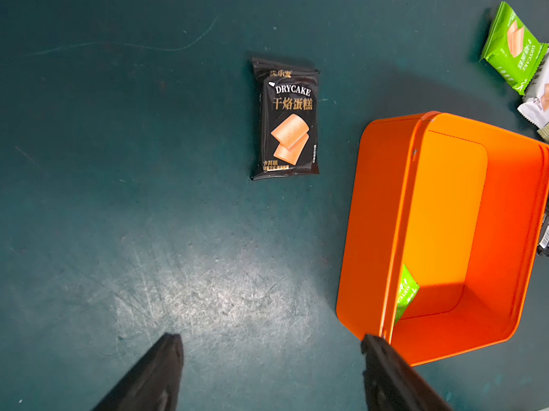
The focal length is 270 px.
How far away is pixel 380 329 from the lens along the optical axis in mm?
200

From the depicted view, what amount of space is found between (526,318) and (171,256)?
496 mm

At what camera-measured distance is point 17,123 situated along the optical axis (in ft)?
0.458

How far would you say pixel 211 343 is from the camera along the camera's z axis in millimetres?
202

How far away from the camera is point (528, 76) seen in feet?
0.943

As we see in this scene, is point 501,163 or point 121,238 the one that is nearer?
point 121,238

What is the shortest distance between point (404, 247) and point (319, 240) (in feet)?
0.212

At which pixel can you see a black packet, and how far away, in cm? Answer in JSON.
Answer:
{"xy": [287, 122], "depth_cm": 18.2}

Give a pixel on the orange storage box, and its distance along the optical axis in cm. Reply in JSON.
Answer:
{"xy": [446, 217], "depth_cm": 28.3}

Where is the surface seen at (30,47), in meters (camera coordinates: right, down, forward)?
(-0.126, -0.076, 0.137)

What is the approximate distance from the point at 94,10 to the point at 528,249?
39.9 centimetres

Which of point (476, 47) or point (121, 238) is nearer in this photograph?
point (121, 238)

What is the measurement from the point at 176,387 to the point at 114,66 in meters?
0.157

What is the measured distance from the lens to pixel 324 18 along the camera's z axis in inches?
7.79

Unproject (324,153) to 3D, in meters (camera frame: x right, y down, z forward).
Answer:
(0.040, -0.039, 0.215)

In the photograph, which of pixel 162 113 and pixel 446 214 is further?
pixel 446 214

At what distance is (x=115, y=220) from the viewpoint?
16.5 cm

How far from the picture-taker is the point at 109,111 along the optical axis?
6.09 inches

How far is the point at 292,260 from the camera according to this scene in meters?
0.219
